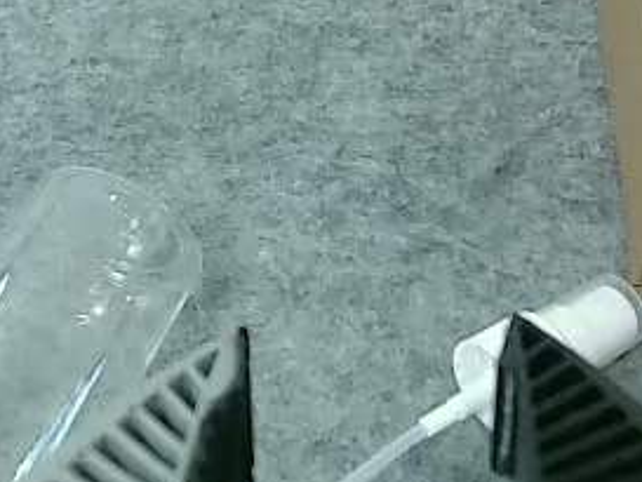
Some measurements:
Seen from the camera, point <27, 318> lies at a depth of 24.4 centimetres.
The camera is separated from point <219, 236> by 28.0 centimetres.
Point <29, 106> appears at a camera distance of 31.4 centimetres.
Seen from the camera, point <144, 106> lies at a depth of 31.2 centimetres.
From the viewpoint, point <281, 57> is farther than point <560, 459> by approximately 21.7 centimetres.
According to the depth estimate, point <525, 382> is 11.9 centimetres from the camera.
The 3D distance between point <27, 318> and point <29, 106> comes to 9.2 centimetres.
